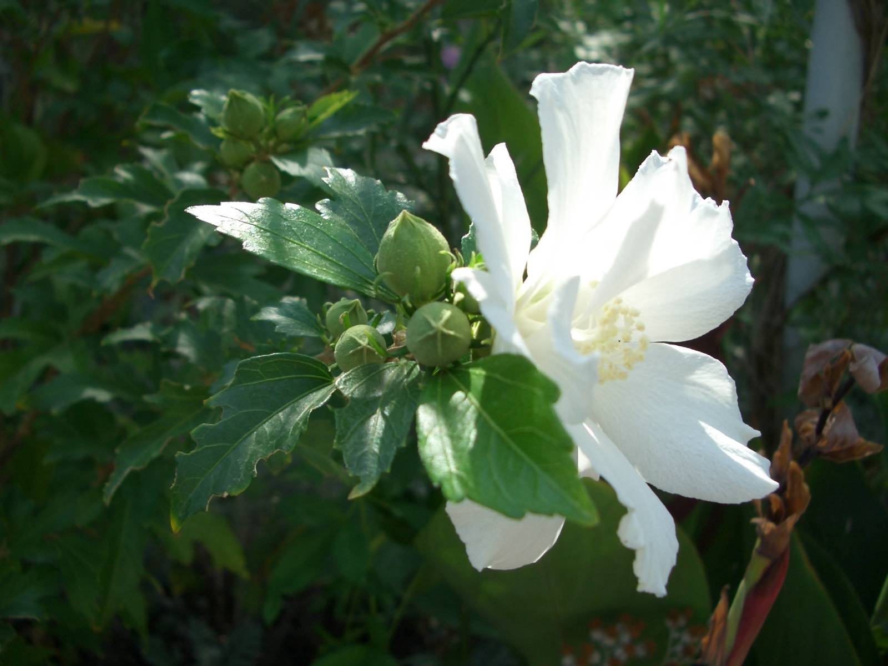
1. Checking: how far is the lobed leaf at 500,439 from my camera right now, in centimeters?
It's 20.1 cm away.
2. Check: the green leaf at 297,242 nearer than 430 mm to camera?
yes
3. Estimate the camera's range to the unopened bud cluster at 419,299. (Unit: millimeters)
The camera is 224 mm from the unopened bud cluster at 419,299.
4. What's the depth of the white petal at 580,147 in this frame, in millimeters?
It's about 234 mm away.
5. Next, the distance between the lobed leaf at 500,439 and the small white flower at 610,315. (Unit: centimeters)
Roughly 4.4 cm in a straight line.
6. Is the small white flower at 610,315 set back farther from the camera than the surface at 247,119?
no
